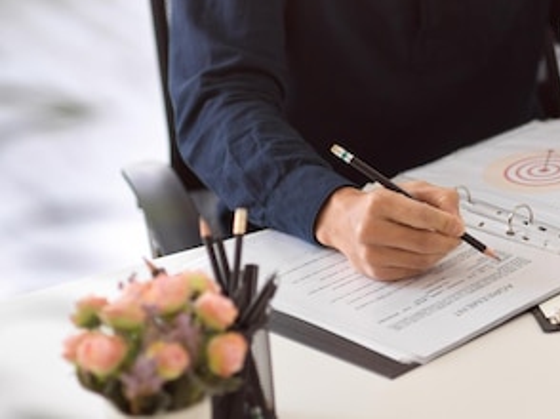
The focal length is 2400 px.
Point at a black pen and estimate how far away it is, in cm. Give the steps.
Location: (399, 189)
Endpoints: (332, 145), (500, 259)
Apparent size = √((500 − 332)² + (259 − 145)²) = 203 px
Real size ≈ 15.7 cm
Distance = focal length × real size ÷ apparent size = 2400 × 15.7 ÷ 203 = 185.6 cm
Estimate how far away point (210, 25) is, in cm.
209.6
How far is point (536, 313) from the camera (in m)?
1.810
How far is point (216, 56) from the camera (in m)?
2.076
